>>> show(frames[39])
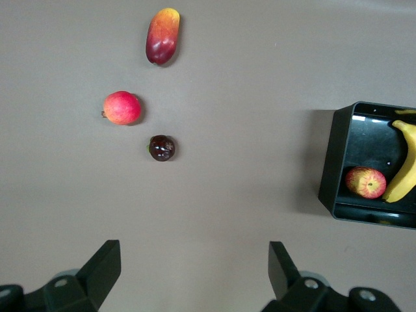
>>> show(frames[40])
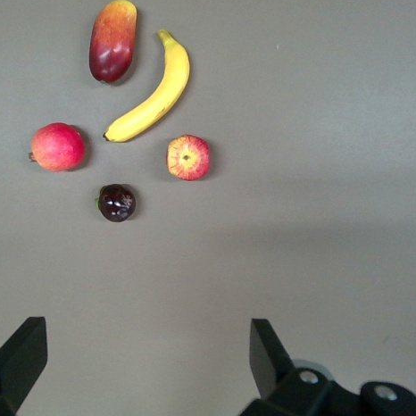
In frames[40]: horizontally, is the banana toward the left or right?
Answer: left
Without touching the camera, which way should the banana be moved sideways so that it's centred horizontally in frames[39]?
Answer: left
